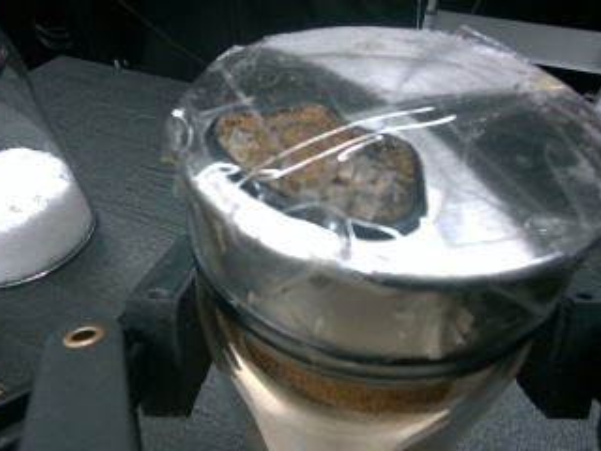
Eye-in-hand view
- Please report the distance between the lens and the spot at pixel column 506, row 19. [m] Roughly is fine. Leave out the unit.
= 1.52
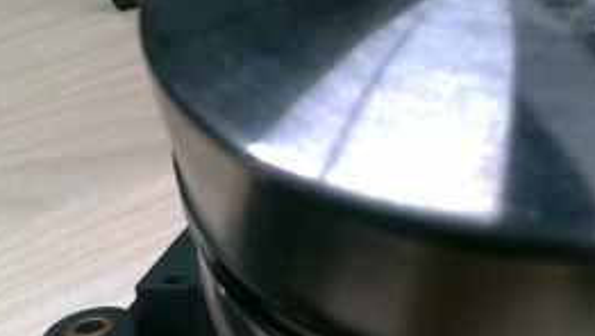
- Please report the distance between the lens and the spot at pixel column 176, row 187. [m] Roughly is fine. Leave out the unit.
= 0.17
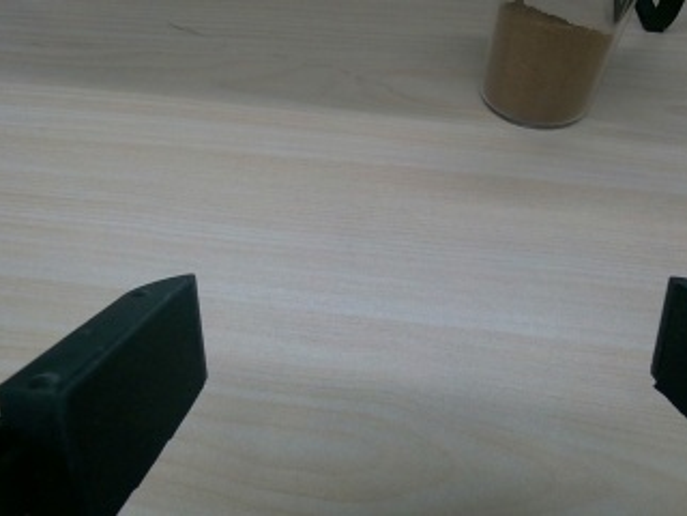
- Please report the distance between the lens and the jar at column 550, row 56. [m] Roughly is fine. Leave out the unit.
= 0.21
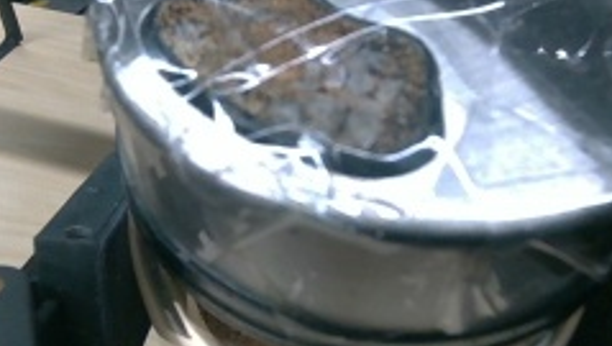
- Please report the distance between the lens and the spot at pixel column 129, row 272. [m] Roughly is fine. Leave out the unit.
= 0.08
